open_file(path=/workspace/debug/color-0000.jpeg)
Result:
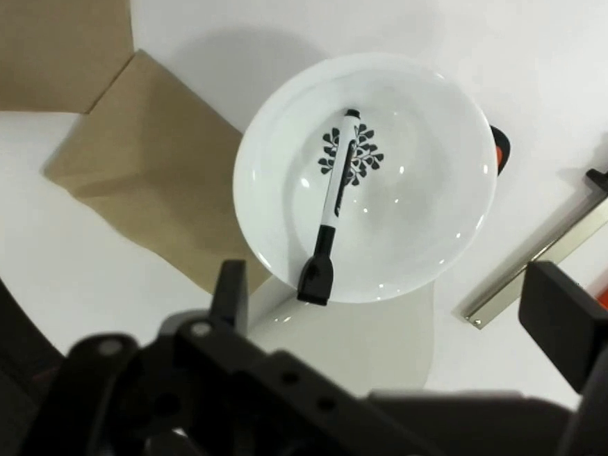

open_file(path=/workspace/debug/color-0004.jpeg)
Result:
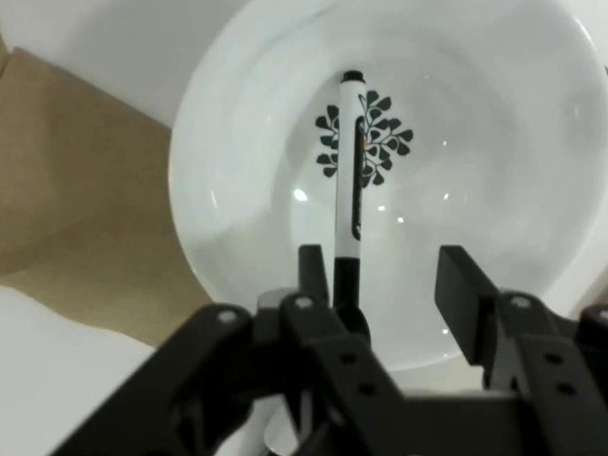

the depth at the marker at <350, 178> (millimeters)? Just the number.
190
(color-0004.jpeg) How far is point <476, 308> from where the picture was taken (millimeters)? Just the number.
136
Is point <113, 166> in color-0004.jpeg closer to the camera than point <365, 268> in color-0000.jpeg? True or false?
True
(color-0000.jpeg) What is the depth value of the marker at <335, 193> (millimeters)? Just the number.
302
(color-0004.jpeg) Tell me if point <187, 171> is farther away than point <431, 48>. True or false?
False
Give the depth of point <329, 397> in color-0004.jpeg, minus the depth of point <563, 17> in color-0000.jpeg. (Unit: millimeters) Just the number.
-229
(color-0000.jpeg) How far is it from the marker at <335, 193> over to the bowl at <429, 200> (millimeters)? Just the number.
68
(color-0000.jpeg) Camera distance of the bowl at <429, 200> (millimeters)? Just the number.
330
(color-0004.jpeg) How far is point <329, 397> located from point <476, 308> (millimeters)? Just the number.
63
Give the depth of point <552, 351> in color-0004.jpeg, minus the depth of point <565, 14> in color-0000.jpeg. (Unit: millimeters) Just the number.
-215
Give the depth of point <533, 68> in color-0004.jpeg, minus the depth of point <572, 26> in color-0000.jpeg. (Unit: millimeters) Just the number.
-143
